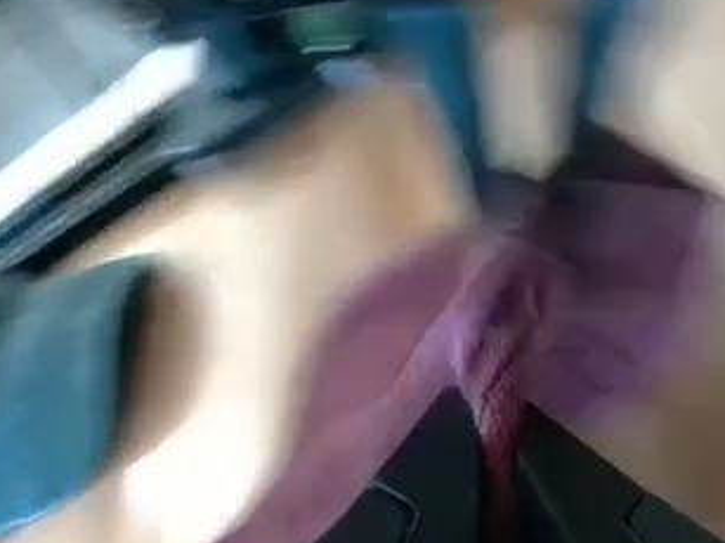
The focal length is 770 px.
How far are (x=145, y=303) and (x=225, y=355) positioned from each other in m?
0.085

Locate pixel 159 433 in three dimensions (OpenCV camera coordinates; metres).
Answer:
(-0.093, 0.075, 0.360)

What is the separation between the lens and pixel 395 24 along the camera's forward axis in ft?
0.415

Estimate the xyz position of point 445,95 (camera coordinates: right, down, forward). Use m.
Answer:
(0.015, -0.030, 0.134)

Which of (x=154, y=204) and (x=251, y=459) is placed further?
(x=154, y=204)

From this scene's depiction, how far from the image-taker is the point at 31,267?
1.787ft

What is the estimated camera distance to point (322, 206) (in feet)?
1.257

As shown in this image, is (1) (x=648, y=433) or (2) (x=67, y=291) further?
(2) (x=67, y=291)

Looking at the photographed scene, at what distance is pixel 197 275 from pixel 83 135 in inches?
10.13

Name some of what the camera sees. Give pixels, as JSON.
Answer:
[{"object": "maroon hat", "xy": [494, 331]}]

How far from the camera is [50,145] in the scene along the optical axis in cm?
64.8

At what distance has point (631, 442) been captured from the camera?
21.6 cm

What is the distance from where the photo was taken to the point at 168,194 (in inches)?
19.66

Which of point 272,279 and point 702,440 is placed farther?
point 272,279

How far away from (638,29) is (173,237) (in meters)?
0.374

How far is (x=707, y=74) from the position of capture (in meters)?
0.274

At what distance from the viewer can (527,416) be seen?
9.4cm

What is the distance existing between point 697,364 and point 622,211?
0.330 feet
